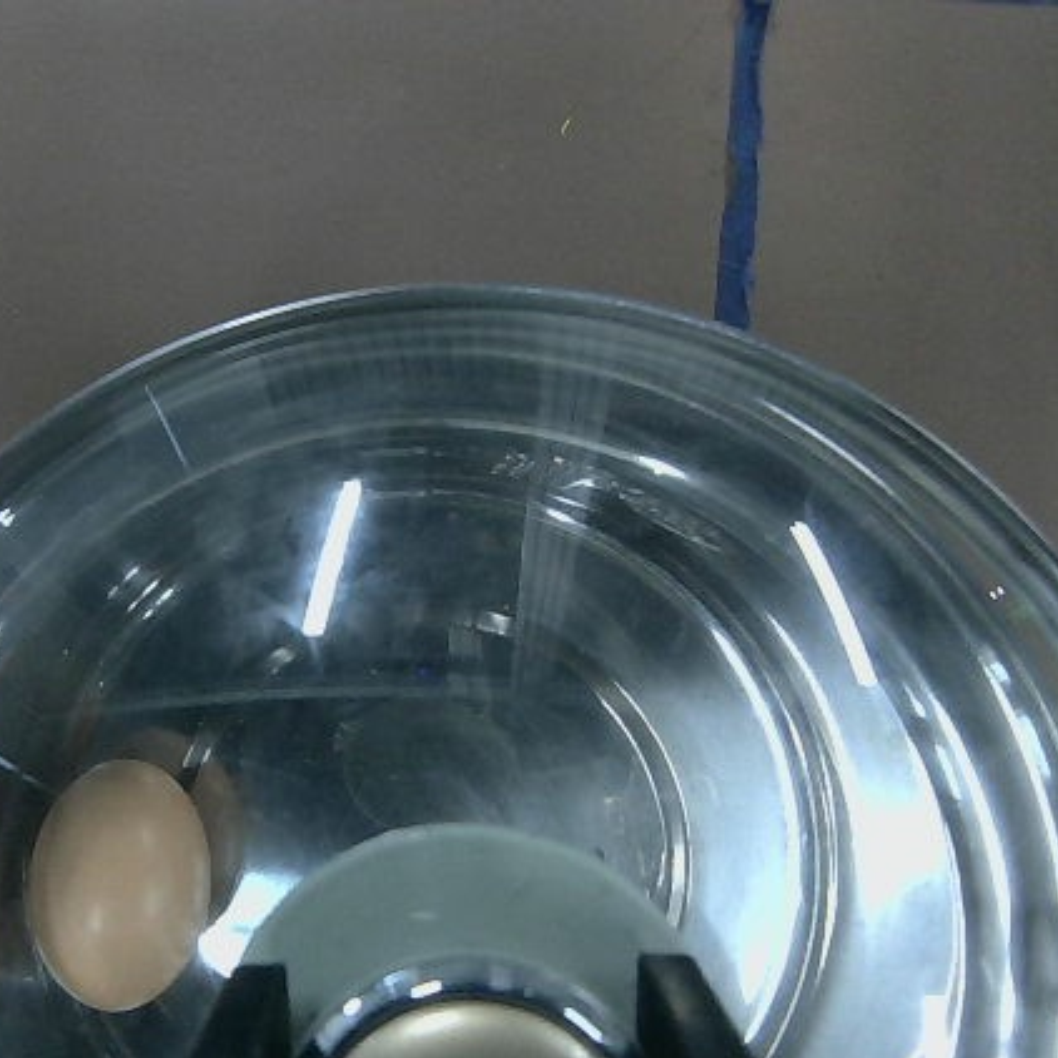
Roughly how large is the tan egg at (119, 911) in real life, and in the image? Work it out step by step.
Real size ≈ 5.7 cm
Edge pixels: (119, 760), (119, 1009)
Size in pixels = 1009 − 760 = 249 px
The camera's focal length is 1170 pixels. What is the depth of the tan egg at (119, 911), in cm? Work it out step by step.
Depth = focal length × real size / size in pixels = 1170 × 5.7 / 249 = 26.8 cm
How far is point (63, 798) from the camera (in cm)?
26.6
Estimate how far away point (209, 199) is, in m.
0.34
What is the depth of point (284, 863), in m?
0.30
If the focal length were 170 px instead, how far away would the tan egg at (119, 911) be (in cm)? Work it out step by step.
Depth = focal length × real size / size in pixels = 170 × 5.7 / 249 = 3.9 cm
